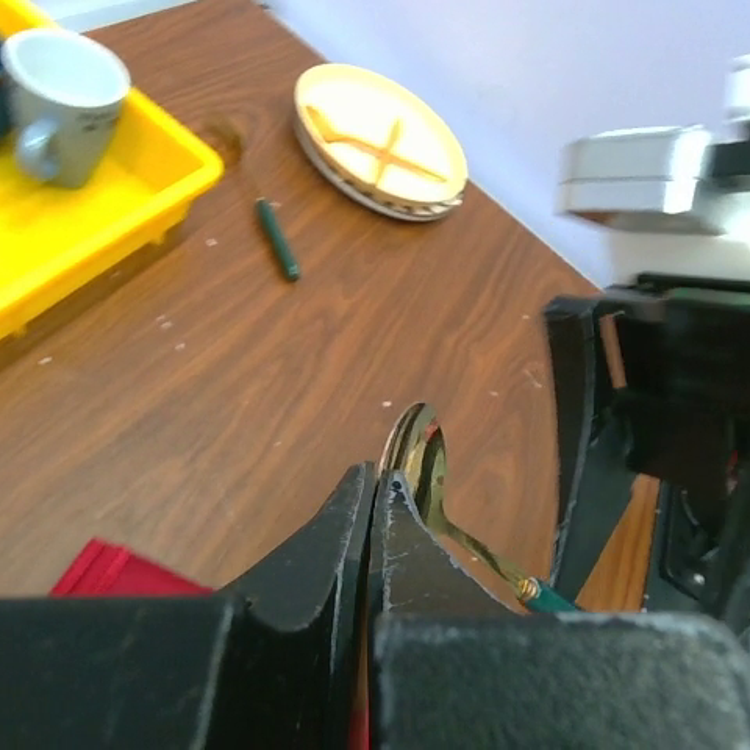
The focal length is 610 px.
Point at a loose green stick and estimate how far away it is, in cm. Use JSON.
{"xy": [275, 239], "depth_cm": 51.8}
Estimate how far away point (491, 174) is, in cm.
80.3
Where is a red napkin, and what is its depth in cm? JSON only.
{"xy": [119, 571], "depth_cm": 32.3}
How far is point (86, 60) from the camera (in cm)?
40.5
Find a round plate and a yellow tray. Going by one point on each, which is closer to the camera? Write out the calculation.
Round plate: pixel (377, 141), depth: about 65.9 cm
Yellow tray: pixel (72, 219), depth: about 43.7 cm
Compare the depths: 43.7 < 65.9
Answer: yellow tray
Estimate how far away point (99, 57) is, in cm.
40.8
